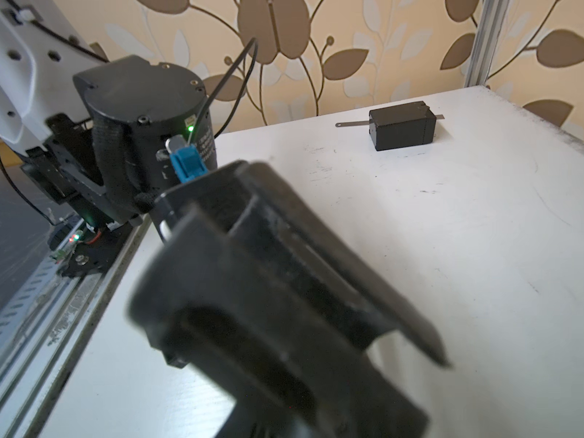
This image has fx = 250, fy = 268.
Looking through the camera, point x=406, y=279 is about 25.6 cm away.
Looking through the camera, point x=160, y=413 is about 22.2 cm away.
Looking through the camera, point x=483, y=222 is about 28.5 cm away.
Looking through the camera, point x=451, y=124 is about 44.6 cm away.
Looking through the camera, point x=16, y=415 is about 25.0 cm away.
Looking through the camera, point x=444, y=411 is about 18.0 cm away.
